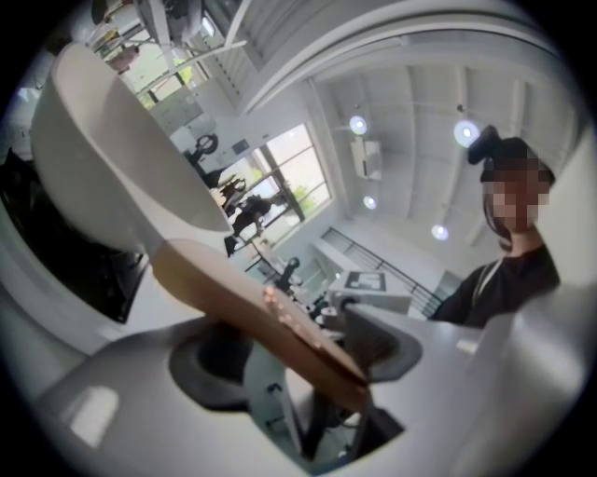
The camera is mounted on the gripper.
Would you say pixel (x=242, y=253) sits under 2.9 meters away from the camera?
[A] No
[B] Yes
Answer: [A] No
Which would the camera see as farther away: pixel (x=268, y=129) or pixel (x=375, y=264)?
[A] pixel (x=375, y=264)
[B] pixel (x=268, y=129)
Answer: [A] pixel (x=375, y=264)
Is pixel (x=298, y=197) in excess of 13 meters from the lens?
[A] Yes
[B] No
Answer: [B] No
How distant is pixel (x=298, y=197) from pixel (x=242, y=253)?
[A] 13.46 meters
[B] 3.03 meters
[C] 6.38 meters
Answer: [B] 3.03 meters
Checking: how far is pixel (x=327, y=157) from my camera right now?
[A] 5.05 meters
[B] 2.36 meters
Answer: [A] 5.05 meters
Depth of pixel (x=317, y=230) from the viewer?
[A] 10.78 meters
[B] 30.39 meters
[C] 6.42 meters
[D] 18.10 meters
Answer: [C] 6.42 meters
